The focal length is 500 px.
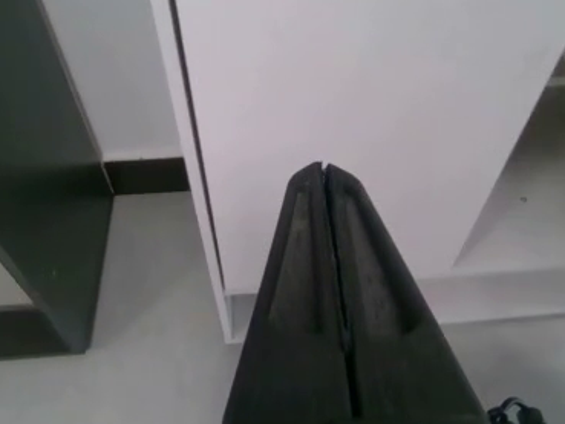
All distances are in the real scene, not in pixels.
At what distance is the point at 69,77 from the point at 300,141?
0.450 meters

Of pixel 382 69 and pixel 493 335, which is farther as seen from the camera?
pixel 493 335

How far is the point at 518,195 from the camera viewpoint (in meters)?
0.666

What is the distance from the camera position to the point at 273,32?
1.061 ft

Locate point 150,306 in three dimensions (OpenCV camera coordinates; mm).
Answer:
(-201, 146, 764)

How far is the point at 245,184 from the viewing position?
44.1 centimetres

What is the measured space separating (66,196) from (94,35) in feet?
0.716

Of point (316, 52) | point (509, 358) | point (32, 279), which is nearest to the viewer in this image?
point (316, 52)

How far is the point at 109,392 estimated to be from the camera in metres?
0.687

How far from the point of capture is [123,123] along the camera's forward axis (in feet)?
2.552

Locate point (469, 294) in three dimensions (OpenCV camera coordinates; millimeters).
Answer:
(281, 124, 746)

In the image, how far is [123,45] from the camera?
66.8cm

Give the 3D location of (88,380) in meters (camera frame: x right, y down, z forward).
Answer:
(-0.271, 0.236, 0.696)

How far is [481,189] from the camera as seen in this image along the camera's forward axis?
48.8 centimetres

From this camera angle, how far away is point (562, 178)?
0.678m

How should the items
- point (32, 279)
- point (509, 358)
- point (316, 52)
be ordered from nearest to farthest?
point (316, 52) < point (32, 279) < point (509, 358)

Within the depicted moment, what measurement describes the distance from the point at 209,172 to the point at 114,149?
17.83 inches

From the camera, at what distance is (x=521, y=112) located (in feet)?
1.345

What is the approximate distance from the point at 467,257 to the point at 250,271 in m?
0.273

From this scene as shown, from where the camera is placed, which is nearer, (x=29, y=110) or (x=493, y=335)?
(x=29, y=110)

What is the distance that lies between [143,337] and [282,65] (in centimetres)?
52.7

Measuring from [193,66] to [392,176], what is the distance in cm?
21.3

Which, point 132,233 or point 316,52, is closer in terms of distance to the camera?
point 316,52
